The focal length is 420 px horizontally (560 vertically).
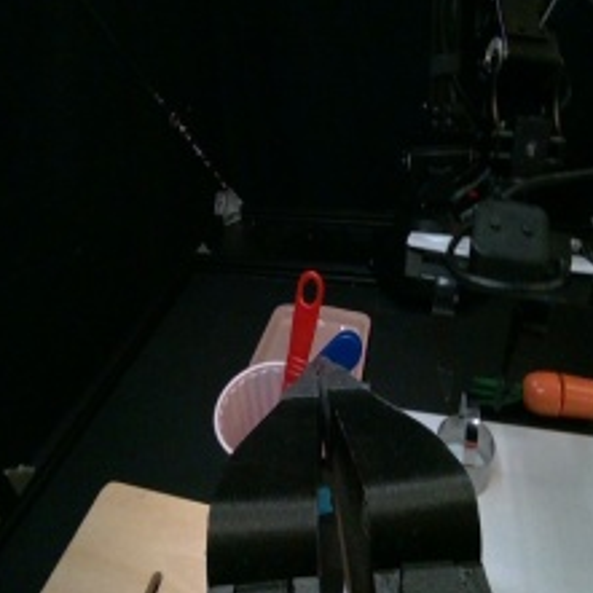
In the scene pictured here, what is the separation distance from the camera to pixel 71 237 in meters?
0.528

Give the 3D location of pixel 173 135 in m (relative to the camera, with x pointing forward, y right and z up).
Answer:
(0.729, -0.210, 0.206)

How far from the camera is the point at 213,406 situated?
548mm

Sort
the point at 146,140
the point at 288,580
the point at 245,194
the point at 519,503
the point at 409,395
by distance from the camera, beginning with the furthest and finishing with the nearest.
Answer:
the point at 245,194
the point at 146,140
the point at 409,395
the point at 519,503
the point at 288,580

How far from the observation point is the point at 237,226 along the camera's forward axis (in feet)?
2.980

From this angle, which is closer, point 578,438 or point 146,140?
point 578,438

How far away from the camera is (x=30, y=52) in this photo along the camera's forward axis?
463 mm

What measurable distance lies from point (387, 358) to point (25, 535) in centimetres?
45.2

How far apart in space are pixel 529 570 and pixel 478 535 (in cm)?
37.1

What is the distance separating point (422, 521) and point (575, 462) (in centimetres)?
46.1

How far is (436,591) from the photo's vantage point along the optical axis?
0.067 m

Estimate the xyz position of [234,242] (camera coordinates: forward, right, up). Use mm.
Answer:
(856, -124, 81)

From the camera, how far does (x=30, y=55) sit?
1.521 feet

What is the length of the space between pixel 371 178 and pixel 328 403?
0.758 m

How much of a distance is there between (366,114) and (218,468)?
1.819 ft

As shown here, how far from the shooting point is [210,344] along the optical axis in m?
0.639

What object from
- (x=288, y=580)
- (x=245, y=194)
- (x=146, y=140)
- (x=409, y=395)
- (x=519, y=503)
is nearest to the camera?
(x=288, y=580)

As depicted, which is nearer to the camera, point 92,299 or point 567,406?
point 567,406

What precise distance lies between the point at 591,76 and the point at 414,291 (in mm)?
408

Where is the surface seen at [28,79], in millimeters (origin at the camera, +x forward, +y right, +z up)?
(462, -288, 175)

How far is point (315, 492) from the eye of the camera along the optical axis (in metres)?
0.075

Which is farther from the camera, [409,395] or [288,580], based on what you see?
[409,395]

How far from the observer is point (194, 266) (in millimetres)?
799
